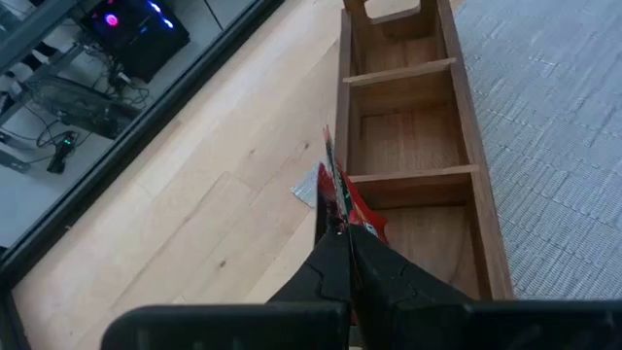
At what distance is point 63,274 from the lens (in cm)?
26.7

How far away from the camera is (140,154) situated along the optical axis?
12.56 inches

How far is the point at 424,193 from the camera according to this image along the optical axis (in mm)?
174

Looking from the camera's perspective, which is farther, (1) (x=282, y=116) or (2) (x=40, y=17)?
(2) (x=40, y=17)

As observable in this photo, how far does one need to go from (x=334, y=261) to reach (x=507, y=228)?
141 mm

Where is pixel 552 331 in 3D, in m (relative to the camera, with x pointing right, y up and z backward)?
(0.028, -0.018, -0.036)

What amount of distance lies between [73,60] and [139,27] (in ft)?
1.879

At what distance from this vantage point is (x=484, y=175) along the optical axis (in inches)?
5.76

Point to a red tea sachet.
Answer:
(339,198)

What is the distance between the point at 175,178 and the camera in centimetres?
28.3

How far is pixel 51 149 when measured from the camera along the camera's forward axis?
207.4 cm

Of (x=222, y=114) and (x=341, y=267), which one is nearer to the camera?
(x=341, y=267)

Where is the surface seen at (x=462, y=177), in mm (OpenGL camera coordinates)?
(73, 0, -154)

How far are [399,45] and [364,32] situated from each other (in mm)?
32

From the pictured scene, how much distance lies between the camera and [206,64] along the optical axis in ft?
1.110

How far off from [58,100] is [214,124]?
1.469 meters

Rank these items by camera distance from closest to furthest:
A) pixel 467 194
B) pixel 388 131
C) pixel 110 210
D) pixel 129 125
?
pixel 467 194 < pixel 388 131 < pixel 110 210 < pixel 129 125

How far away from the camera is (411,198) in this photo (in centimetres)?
18.3
